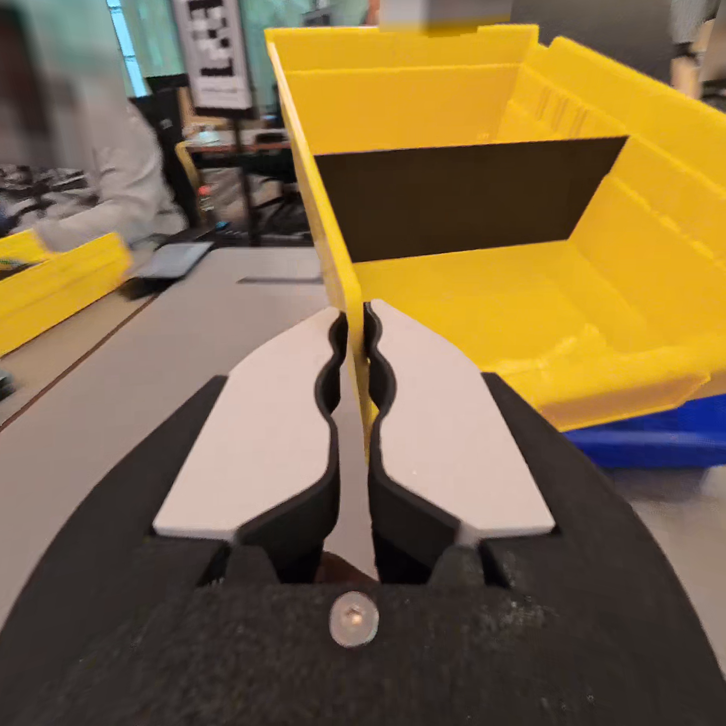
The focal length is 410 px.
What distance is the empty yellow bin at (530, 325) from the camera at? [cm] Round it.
Estimated at 24 centimeters.
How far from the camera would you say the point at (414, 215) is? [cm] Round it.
Around 24 centimeters.
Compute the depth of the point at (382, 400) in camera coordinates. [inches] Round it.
It's 4 inches away.
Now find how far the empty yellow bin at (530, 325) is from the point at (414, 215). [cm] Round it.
About 9 centimeters, straight-line.
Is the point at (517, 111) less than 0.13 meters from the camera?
nope
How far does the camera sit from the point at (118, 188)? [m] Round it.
0.98 meters from the camera.
